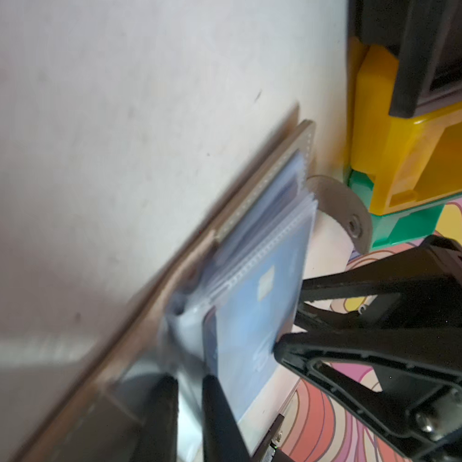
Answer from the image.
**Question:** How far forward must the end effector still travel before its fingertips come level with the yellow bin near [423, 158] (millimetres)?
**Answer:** 104 mm

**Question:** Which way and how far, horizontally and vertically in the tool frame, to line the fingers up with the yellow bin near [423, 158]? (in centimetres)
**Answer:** 13.2 cm to the right / 4.0 cm up

